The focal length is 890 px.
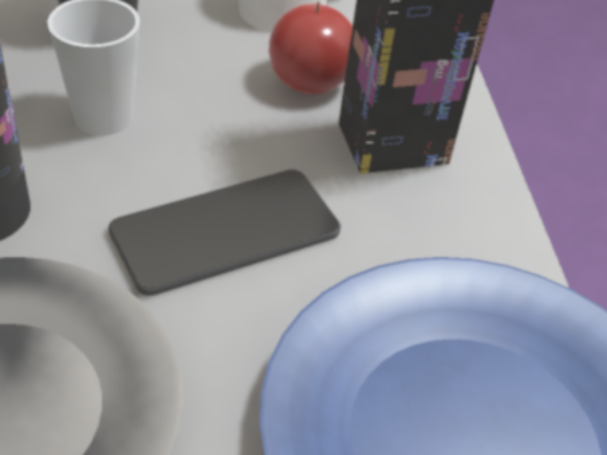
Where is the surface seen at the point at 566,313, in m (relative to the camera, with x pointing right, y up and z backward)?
(0.175, -0.058, -0.598)

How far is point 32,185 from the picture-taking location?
667 millimetres

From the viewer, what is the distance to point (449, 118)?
27.12 inches

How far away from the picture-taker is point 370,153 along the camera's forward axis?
694 millimetres

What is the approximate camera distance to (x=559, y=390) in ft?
1.870

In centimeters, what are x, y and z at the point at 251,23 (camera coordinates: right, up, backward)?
(-4.9, 19.1, -84.4)

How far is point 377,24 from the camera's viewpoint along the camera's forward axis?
0.631 metres

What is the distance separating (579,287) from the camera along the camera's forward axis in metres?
1.768

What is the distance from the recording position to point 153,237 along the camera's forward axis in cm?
62.8

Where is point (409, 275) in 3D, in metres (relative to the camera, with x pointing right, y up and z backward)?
(0.072, -0.032, -0.607)

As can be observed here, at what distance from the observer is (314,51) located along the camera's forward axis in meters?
0.727

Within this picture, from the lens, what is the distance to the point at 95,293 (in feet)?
1.905
